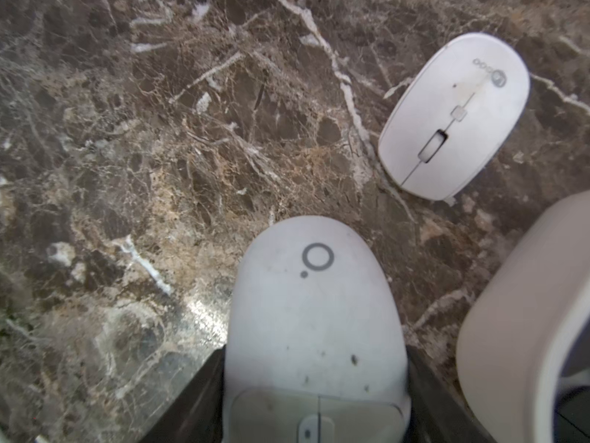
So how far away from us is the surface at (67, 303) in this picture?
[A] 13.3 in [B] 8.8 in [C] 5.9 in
[C] 5.9 in

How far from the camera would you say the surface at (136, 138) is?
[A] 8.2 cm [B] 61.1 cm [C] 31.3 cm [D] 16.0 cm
[D] 16.0 cm

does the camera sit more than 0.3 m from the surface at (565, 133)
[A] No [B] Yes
[A] No

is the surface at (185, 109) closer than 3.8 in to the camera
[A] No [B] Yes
[A] No

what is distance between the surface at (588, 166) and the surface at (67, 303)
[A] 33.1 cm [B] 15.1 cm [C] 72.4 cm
[A] 33.1 cm

